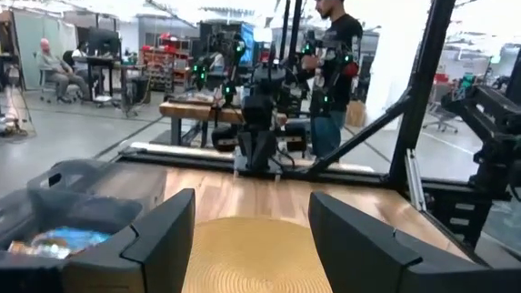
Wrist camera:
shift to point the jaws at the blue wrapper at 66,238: 229 mm left, 181 mm down.
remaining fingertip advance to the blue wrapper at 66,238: 227 mm.
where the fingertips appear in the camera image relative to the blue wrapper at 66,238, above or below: Above.
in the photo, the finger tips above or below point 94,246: Above.
